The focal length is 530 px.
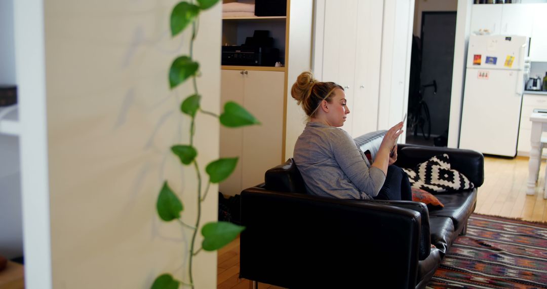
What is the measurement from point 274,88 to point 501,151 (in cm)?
467

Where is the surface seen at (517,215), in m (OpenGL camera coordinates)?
(2.02, -0.59, -4.37)

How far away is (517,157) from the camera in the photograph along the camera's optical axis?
24.6 ft

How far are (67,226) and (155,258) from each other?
0.19 m

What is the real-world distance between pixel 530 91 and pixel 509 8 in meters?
1.22

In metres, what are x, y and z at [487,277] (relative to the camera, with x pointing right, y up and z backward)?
(1.21, -0.75, -2.98)

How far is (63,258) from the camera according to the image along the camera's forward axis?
0.68 meters

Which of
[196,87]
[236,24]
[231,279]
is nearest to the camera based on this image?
[196,87]

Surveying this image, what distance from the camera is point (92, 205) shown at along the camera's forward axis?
2.31 feet

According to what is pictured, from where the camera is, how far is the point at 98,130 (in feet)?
2.28

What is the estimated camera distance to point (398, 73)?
6.28m

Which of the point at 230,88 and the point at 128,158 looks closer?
the point at 128,158

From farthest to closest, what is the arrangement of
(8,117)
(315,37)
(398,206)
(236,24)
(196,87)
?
(236,24) → (315,37) → (398,206) → (196,87) → (8,117)

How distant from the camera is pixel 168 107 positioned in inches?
31.3

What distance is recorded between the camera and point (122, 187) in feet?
2.46

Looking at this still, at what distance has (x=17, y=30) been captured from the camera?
0.62 metres

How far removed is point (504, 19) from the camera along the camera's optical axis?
7527 mm

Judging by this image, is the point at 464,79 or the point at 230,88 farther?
the point at 464,79

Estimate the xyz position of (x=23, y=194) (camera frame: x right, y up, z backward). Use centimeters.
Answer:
(-32, -6, -66)

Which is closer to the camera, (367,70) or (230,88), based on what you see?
(230,88)

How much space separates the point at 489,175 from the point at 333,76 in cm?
281

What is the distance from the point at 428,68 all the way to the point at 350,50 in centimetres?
538

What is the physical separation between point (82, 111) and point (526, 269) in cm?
311
